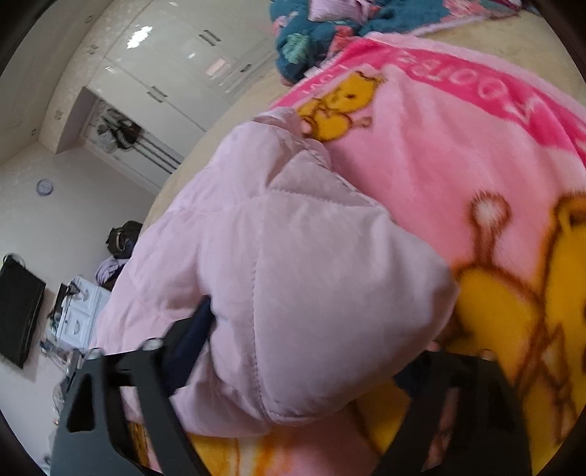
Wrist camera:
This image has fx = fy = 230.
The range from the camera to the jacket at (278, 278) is 8 cm.
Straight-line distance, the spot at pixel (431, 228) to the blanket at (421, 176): 4 cm.
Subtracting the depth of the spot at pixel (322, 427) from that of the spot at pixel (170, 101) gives 169 cm.
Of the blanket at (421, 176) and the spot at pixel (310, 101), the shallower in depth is the blanket at (421, 176).
